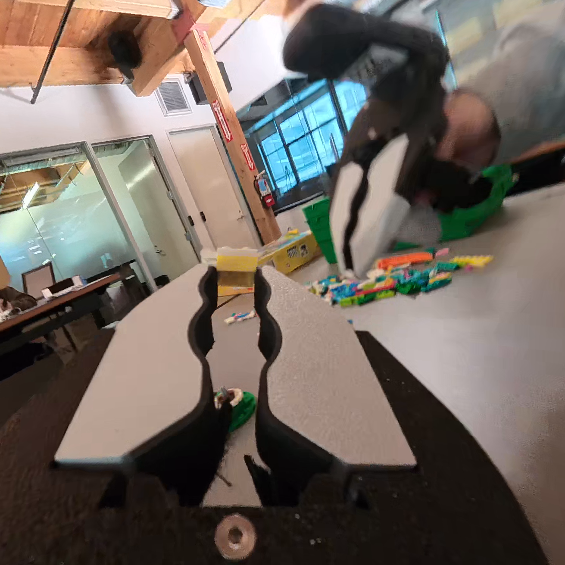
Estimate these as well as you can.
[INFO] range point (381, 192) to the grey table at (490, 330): 5.9 inches
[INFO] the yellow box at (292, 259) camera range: 32.8 inches
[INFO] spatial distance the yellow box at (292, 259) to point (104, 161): 173.8 inches
